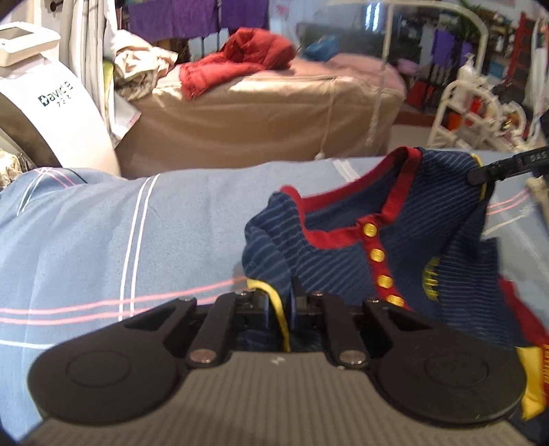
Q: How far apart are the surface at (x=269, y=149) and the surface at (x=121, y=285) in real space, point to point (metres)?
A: 0.88 m
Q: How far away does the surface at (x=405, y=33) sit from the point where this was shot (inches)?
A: 105 in
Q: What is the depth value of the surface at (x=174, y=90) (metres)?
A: 0.81 m
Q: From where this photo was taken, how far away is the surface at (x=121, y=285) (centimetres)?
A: 22 cm
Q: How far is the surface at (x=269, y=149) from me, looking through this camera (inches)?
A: 40 in
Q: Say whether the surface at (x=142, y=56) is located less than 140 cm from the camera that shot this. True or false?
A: true
